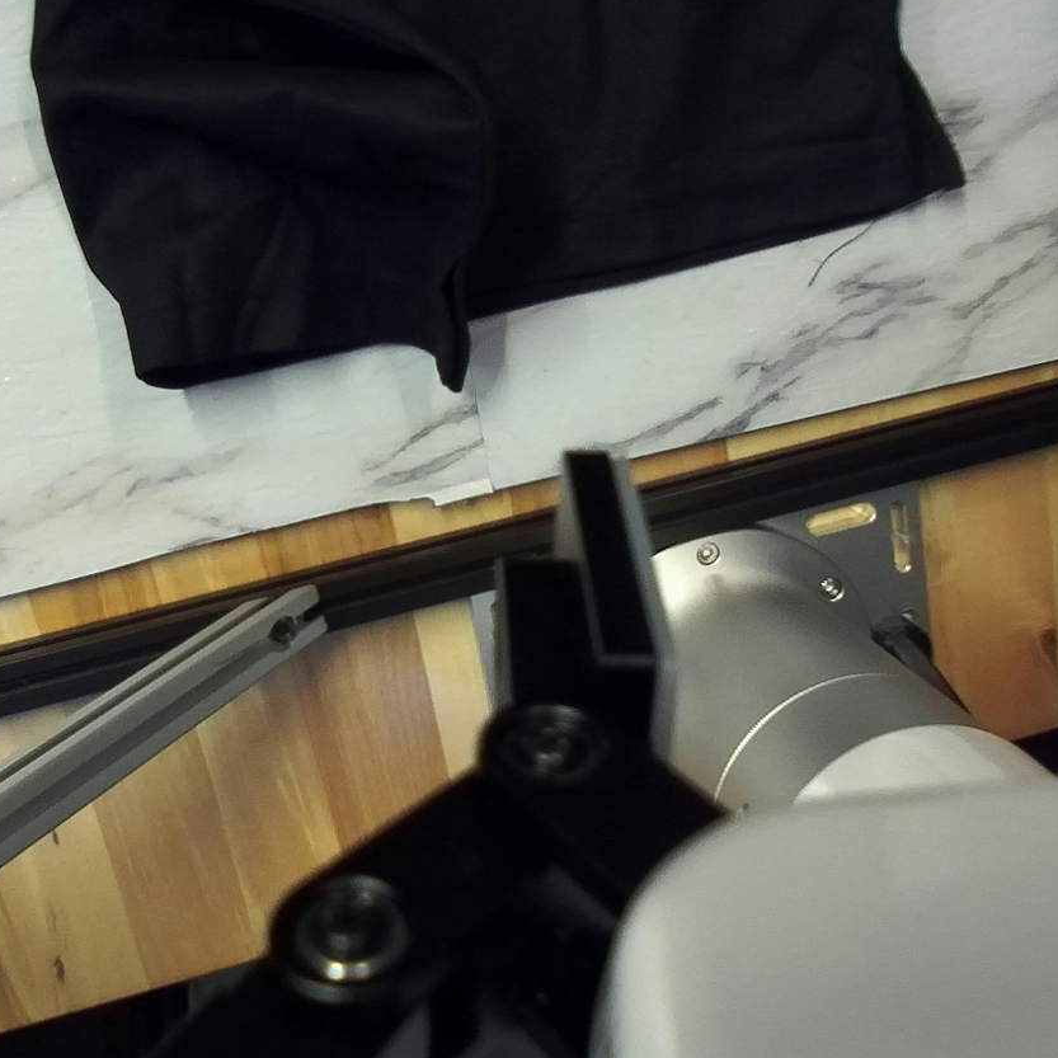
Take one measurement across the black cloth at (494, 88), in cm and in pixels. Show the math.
Real span ≈ 30.8 cm
Opposite edges: (37, 88), (918, 88)
Apparent span = 918 - 37 = 881 px
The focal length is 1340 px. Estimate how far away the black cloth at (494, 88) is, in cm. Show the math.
Depth = focal length × real span / apparent span = 1340 × 30.8 / 881 = 46.8 cm
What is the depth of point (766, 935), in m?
0.072
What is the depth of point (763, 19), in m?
0.472
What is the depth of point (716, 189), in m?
0.484
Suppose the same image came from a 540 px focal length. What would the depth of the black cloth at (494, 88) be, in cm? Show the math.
Depth = focal length × real span / apparent span = 540 × 30.8 / 881 = 18.9 cm
